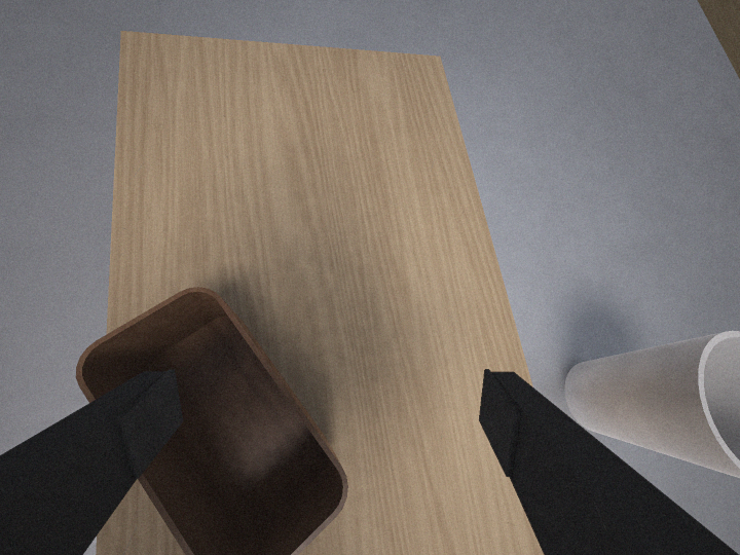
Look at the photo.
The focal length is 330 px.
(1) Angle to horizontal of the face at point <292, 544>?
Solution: 90 degrees.
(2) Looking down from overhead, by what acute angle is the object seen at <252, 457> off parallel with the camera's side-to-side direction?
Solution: 51 degrees.
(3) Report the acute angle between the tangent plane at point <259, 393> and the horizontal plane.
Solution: 0 degrees.
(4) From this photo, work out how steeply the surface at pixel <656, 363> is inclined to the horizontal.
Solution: 83 degrees.
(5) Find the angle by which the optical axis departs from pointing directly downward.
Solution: 21 degrees.
